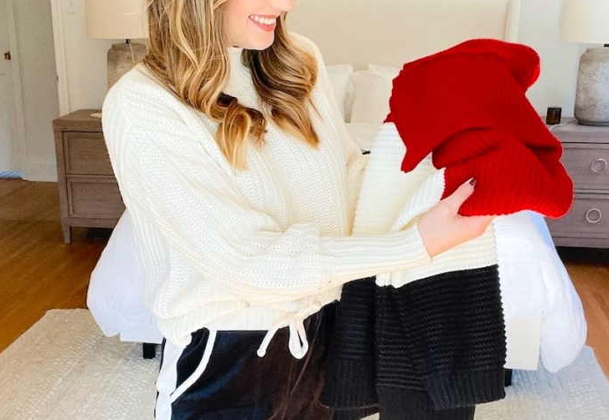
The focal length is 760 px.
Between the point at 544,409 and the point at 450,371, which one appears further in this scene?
the point at 544,409

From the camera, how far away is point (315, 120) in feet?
4.17

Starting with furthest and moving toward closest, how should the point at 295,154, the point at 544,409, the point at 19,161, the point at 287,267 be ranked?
the point at 19,161 → the point at 544,409 → the point at 295,154 → the point at 287,267

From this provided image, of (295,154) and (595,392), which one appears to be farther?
(595,392)

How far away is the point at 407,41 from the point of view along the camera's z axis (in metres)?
4.07

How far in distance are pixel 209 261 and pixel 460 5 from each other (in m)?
3.34

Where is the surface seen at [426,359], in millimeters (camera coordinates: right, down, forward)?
(183, 224, 1135)

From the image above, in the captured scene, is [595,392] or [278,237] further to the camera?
[595,392]

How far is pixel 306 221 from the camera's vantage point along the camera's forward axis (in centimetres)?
116

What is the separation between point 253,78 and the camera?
1246 millimetres

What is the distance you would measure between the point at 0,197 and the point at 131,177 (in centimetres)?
447

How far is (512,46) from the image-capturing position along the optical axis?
1092 mm

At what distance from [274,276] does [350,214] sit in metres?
0.31

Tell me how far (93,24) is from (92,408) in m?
2.19

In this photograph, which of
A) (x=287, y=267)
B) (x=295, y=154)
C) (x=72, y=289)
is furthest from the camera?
(x=72, y=289)

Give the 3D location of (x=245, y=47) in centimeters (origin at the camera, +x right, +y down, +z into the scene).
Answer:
(-9, -24, 113)

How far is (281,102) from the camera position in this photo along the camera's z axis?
1214mm

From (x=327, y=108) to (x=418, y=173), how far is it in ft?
0.70

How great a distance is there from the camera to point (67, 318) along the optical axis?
324cm

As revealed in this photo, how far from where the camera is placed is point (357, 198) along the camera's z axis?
4.23 feet

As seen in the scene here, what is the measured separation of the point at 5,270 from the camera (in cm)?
383

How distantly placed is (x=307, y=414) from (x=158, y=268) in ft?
1.10

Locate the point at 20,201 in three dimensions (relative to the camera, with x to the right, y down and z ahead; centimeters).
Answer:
(-190, -6, 502)
